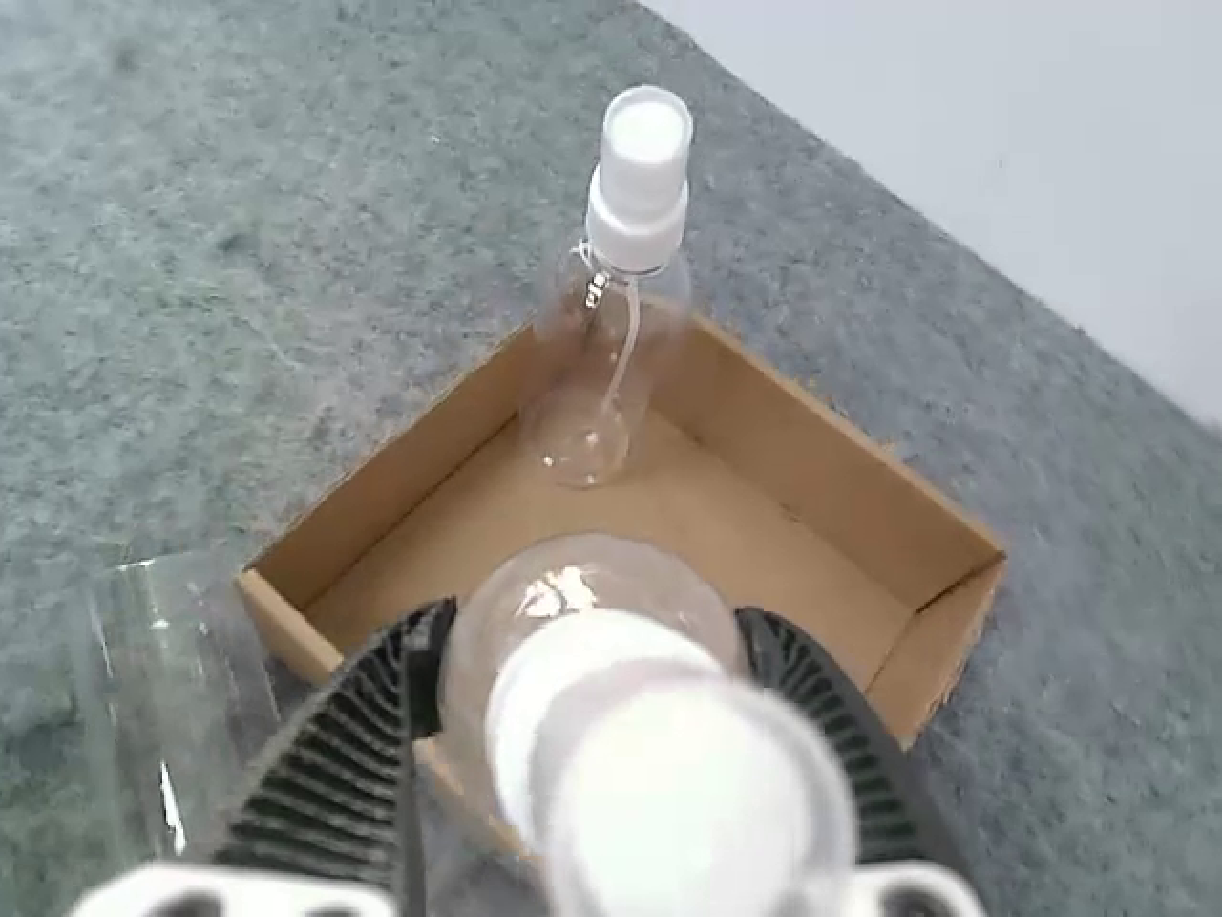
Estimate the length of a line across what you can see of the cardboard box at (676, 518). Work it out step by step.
Physical size ~ 19.1 cm
Edge pixels: (344, 482), (1003, 554)
Apparent size = sqrt((1003 - 344)**2 + (554 - 482)**2) = 663 px
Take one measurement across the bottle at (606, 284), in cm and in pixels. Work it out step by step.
Physical size ~ 3.9 cm
Edge pixels: (553, 265), (689, 314)
Apparent size = sqrt((689 - 553)**2 + (314 - 265)**2) = 145 px
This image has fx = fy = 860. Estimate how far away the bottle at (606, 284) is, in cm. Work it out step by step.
Depth = focal length * physical size / apparent size = 860 * 3.9 / 145 = 23.1 cm
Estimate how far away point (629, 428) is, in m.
0.278
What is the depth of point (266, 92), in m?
0.364
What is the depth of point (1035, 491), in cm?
34.1
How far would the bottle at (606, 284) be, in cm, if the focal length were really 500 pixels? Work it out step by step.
Depth = focal length * physical size / apparent size = 500 * 3.9 / 145 = 13.4 cm
